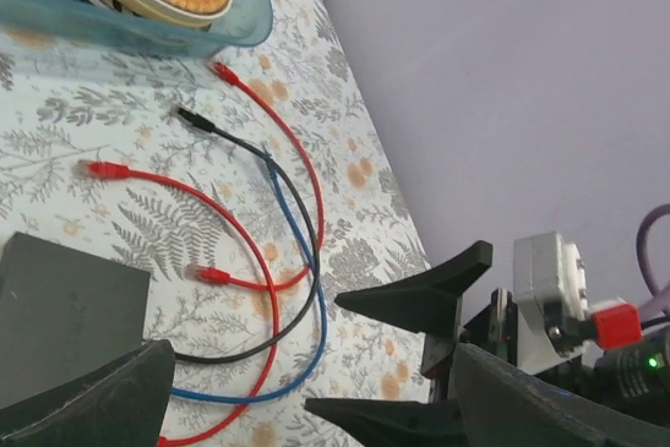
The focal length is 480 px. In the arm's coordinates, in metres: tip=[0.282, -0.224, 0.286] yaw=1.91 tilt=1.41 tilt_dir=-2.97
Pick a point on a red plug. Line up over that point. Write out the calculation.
Red plug: at (101, 169)
Going straight down, the gripper lands at: (23, 444)
Offset right in the image: about -0.004 m
Offset up in the image: about 0.217 m
Image right, in the arm's axes = (cos(yaw), sin(yaw)) = (cos(1.91), sin(1.91)) = (-0.333, 0.943)
Image up, in the arm's axes = (-sin(yaw), cos(yaw)) = (-0.943, -0.333)
Move = offset right * image right + offset up * image up = -0.004 * (-0.333, 0.943) + 0.217 * (-0.943, -0.333) = (-0.203, -0.076) m
Target = tip + move = (0.282, -0.224) + (-0.203, -0.076) = (0.079, -0.300) m
Distance to move = sqrt((-0.203)^2 + (-0.076)^2) = 0.217 m
Lined up already (within 0.02 m)? 0.217 >= 0.02, so no
